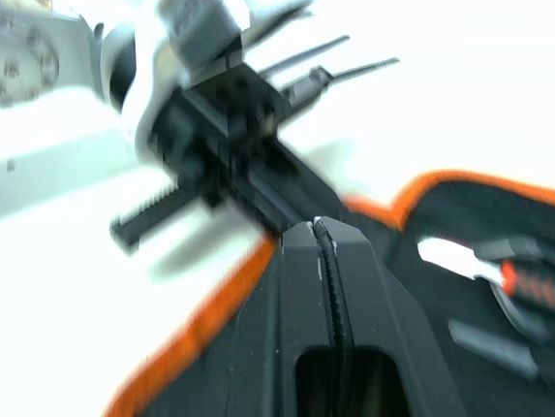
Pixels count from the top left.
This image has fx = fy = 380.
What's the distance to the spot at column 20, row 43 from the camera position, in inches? 6.0 inches.
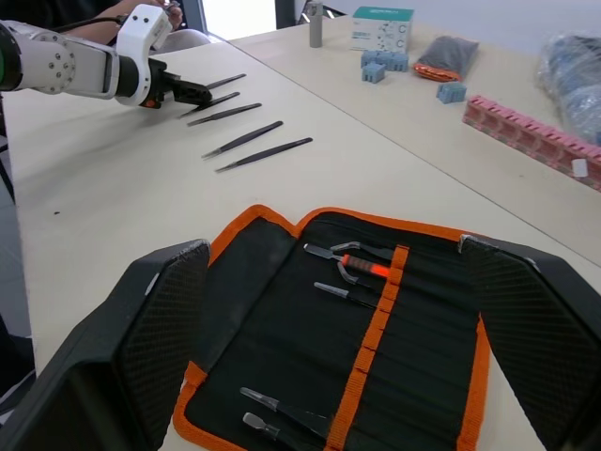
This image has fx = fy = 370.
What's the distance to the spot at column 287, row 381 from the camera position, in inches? 8.8 inches.
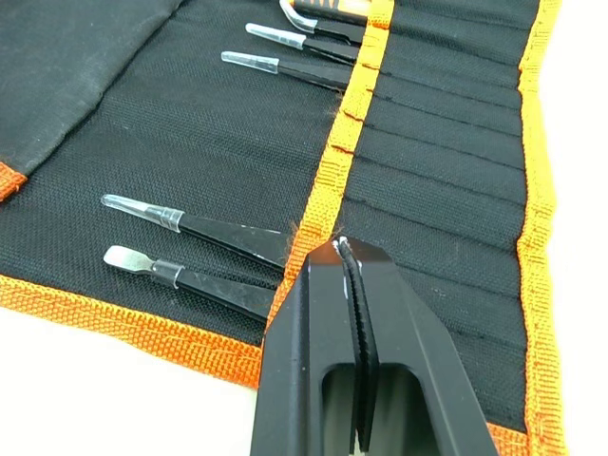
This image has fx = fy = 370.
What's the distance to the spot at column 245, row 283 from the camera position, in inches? 4.2 inches.
